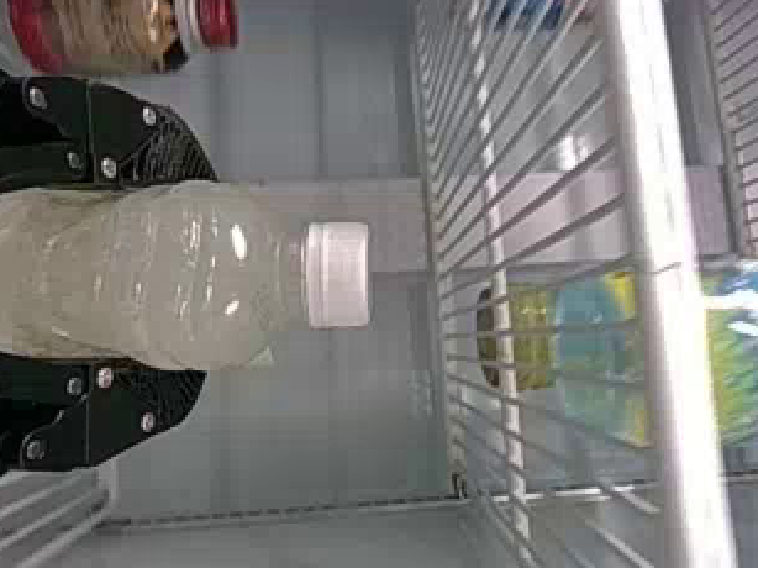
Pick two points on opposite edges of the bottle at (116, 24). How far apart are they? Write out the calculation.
Real size: about 13.0 cm
Opposite edges: (11, 24), (235, 24)
Size in the image = 235 - 11 = 224 px
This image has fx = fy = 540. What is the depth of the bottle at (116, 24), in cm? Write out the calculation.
Distance from the camera = focal length * real size / size in the image = 540 * 13.0 / 224 = 31.3 cm
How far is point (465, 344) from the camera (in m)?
0.46
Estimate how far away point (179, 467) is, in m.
0.45
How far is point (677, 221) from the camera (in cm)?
13.2
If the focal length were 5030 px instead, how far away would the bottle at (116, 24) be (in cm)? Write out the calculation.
Distance from the camera = focal length * real size / size in the image = 5030 * 13.0 / 224 = 291.9 cm
